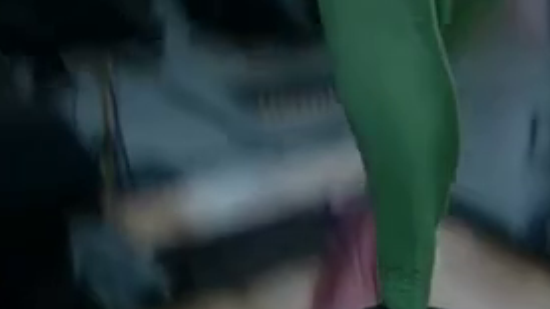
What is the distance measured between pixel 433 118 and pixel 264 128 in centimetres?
308.4

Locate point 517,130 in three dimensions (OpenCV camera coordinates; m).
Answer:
(1.201, -0.120, 3.133)

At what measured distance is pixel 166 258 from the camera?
0.53 metres

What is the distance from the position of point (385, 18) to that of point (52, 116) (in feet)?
1.12

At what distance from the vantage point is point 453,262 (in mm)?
537

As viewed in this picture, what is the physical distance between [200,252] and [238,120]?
2751 millimetres

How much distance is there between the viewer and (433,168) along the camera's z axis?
0.11 m

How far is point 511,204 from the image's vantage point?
2418 mm

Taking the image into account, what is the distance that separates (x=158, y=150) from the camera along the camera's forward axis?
2.92 m

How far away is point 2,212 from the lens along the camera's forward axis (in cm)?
39.7

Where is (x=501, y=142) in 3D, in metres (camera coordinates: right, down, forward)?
(1.072, -0.058, 2.997)

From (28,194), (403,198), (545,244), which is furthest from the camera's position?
(545,244)

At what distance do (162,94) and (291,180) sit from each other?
3.06m

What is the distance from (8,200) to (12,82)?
73mm

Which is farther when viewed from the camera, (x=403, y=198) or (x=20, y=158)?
(x=20, y=158)

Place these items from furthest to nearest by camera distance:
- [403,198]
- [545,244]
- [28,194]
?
1. [545,244]
2. [28,194]
3. [403,198]

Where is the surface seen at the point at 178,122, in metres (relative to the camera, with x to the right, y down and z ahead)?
(-0.459, -0.146, 3.263)

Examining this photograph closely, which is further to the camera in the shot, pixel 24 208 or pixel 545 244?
pixel 545 244

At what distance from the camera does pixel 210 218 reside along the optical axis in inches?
23.26

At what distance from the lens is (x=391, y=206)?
0.10m

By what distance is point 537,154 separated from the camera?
2870mm

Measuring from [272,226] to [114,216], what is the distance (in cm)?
14.2
